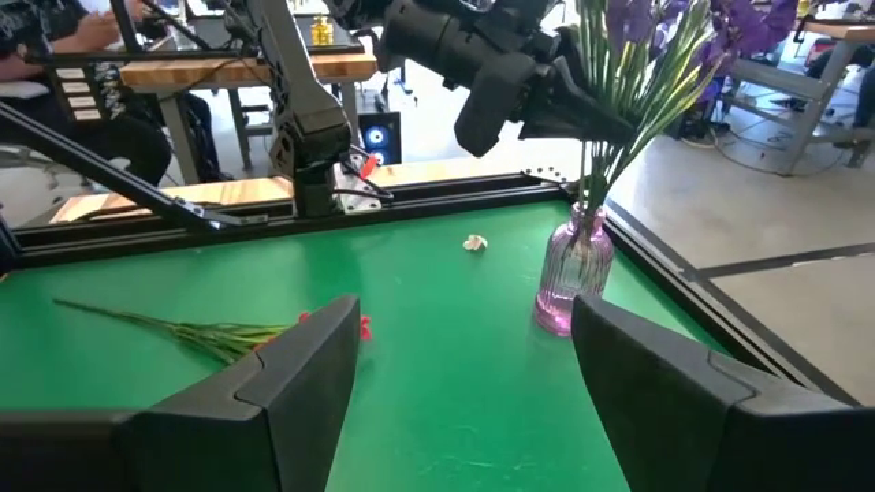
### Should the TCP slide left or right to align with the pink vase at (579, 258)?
right

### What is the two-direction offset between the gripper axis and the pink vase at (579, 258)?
Right 12.0 cm / down 10.2 cm.

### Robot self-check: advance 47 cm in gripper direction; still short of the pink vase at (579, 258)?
No.

